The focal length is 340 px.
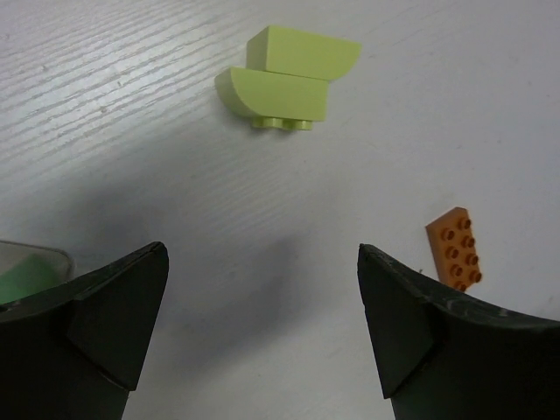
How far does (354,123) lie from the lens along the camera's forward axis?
20.9 cm

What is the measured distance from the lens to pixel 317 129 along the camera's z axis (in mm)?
201

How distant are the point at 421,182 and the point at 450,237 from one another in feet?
0.153

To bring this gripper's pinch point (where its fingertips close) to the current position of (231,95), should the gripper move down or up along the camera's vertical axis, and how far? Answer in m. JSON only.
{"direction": "up", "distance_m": 0.071}

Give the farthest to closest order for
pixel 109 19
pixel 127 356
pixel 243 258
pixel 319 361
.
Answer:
1. pixel 319 361
2. pixel 243 258
3. pixel 109 19
4. pixel 127 356

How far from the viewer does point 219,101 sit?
178 mm

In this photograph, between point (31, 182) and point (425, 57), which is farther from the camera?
point (425, 57)

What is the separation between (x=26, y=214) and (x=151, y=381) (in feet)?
0.374

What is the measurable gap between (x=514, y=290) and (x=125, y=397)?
1.070 ft

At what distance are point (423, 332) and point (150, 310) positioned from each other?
0.096 m

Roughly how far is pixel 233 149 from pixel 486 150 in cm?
19.3

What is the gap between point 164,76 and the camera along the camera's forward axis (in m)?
0.166

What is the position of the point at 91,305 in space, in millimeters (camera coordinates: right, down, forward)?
(-47, 24, 89)

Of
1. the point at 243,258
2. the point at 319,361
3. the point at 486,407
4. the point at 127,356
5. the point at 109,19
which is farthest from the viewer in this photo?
the point at 319,361

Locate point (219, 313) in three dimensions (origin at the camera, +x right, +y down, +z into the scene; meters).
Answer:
(-0.032, 0.060, 0.204)

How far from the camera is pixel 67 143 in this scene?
0.157m

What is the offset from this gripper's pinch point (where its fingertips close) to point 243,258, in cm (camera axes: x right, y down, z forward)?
(-1.2, 1.0, 5.2)

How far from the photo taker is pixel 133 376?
115 mm

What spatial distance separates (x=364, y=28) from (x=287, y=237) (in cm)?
13.0

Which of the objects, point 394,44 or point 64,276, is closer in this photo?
point 64,276

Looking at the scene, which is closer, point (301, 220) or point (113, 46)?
point (113, 46)

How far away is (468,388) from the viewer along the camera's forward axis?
0.217 ft

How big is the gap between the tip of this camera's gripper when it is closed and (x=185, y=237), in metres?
0.056

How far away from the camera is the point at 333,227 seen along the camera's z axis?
8.65 inches

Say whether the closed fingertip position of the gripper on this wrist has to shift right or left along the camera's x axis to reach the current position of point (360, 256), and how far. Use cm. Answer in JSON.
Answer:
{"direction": "right", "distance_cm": 4.2}

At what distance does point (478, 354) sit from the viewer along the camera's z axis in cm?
6.1

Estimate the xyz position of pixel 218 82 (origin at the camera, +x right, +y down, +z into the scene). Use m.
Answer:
(-0.027, -0.064, 0.169)
